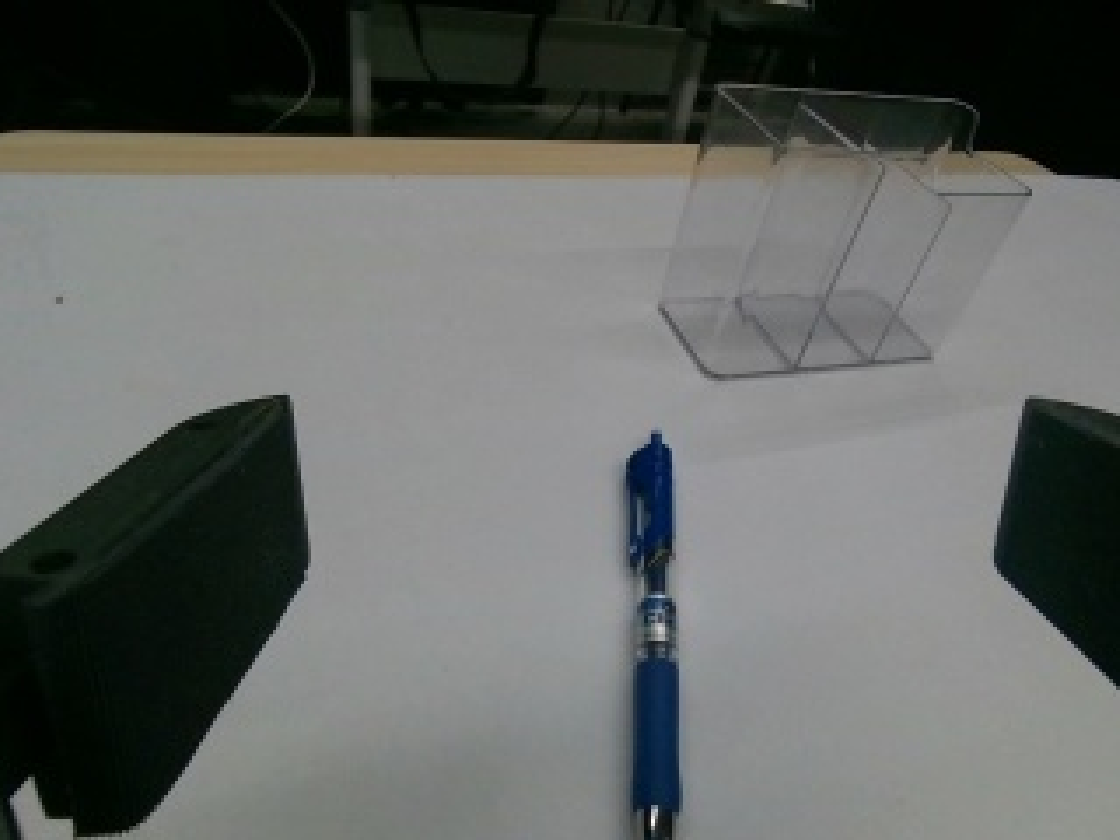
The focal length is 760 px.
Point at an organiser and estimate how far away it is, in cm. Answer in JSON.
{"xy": [852, 211], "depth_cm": 28.2}
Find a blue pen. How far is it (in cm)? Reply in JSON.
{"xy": [649, 463], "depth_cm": 25.5}
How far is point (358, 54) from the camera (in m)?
1.395
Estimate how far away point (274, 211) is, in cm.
35.0
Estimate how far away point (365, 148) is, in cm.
46.2
